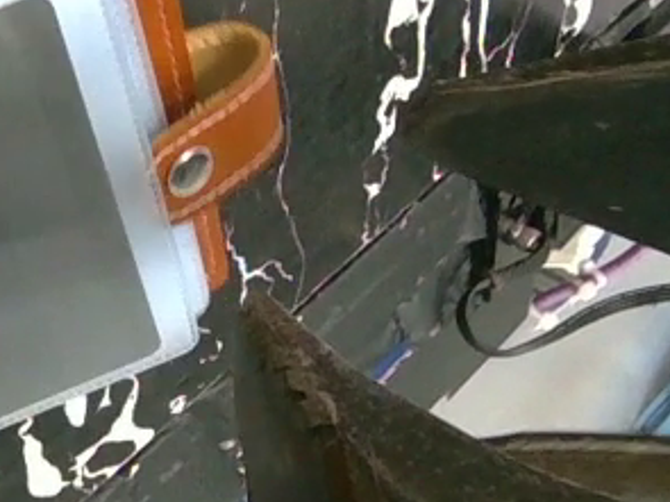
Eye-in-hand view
* **measured depth of the spot at pixel (300, 487):** 9.6 cm.
* **depth at the spot at pixel (91, 78):** 14.6 cm.
* **the spot at pixel (450, 12) or the spot at pixel (496, 294) farther away:** The spot at pixel (496, 294).
